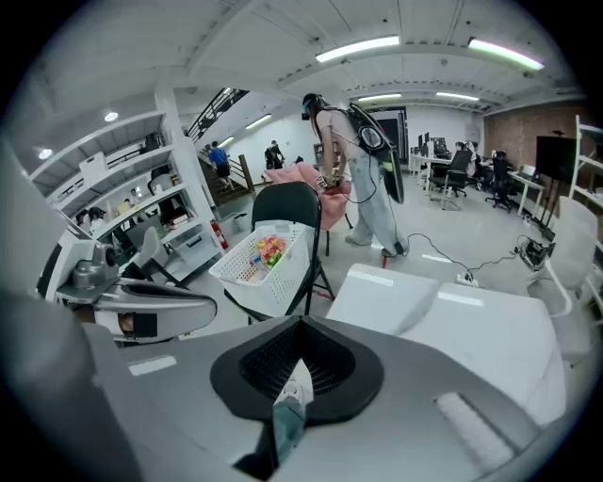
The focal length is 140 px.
I want to know how far the spot at (272, 120) is from the camera.
(A) 3.7 m (B) 1.9 m
A
In terms of depth, which comes first from the camera: the spot at (200, 234) or the spot at (306, 268)?
(A) the spot at (200, 234) (B) the spot at (306, 268)
B
I want to know how far the spot at (184, 228) is from the spot at (290, 116).
(A) 9.7 m (B) 4.5 m
B
